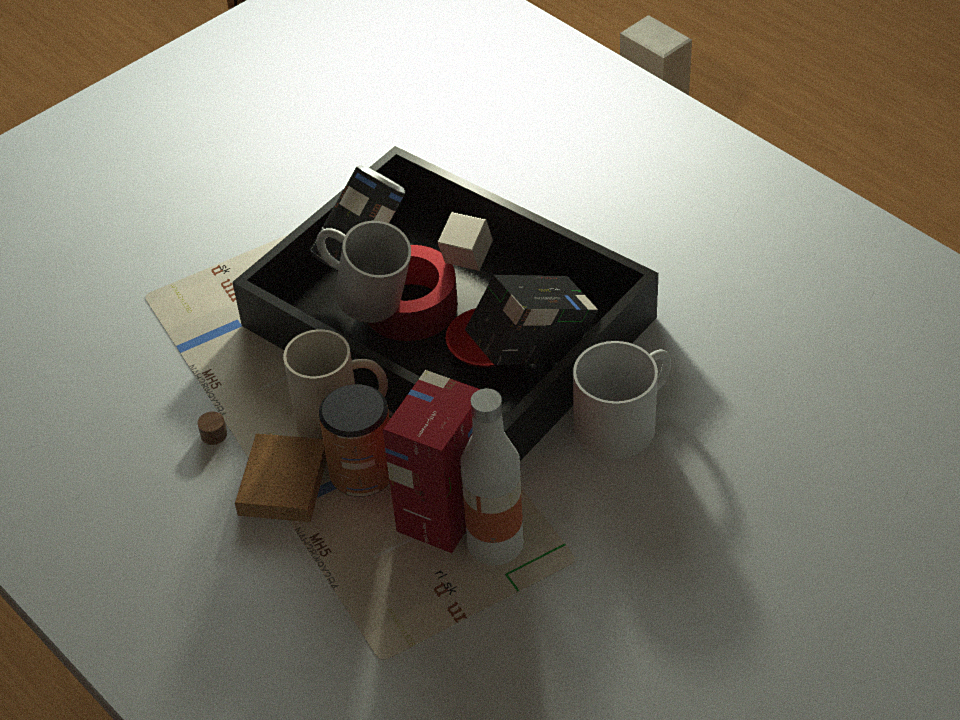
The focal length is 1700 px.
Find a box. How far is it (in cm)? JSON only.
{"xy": [282, 478], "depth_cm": 185.7}
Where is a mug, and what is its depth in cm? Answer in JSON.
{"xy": [617, 381], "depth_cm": 192.4}
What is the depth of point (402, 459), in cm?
172.5
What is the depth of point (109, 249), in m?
2.155
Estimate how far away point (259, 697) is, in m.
1.699
